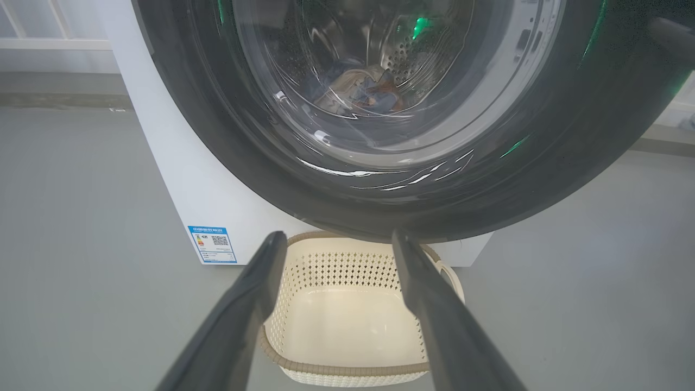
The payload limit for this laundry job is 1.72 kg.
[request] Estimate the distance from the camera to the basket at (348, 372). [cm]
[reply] 30.5 cm.
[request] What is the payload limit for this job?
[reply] 1.72 kg
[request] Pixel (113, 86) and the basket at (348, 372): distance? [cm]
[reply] 120.2 cm.
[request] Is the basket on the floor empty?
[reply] Yes, it's empty
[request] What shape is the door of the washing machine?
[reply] Round
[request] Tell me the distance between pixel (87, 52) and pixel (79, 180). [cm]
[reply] 59.0 cm.
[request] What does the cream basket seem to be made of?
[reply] Plastic
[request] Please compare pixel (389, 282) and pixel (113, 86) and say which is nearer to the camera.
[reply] Pixel (389, 282).
